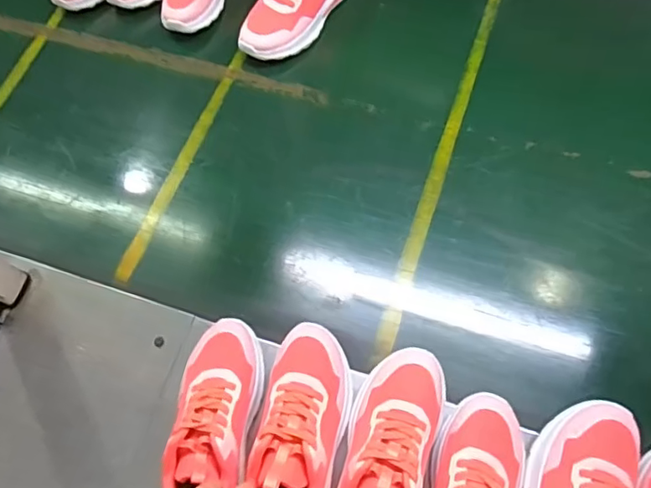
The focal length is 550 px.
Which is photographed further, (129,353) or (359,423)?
(129,353)

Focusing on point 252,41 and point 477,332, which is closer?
point 477,332

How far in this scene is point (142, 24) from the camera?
3.204 ft

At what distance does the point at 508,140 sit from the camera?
79.4 centimetres

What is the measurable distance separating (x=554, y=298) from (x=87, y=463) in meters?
0.585

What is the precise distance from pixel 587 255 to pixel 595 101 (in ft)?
0.825

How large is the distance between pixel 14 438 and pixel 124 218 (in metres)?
0.317

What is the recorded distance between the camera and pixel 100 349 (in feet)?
2.226

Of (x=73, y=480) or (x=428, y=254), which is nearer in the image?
(x=73, y=480)

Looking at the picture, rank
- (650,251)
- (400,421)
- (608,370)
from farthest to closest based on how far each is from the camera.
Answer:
(650,251)
(608,370)
(400,421)

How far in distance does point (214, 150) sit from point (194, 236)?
0.467 feet

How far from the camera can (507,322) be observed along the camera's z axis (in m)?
0.691

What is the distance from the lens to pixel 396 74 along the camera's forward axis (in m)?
0.861

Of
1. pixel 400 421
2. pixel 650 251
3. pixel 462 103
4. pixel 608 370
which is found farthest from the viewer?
pixel 462 103

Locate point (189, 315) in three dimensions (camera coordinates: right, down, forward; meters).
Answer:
(-0.169, 0.090, 0.680)

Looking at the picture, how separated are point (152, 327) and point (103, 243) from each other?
17.4 cm

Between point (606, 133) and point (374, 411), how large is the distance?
1.733 feet

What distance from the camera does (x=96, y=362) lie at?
67.3 centimetres

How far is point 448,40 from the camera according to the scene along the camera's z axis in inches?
34.84

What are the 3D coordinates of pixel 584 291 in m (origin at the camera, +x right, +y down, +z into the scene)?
(0.323, 0.060, 0.695)

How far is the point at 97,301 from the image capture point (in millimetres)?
697

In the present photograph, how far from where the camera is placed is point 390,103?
83.8 centimetres

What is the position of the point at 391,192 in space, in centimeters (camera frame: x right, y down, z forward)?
(9.1, -7.0, 76.5)
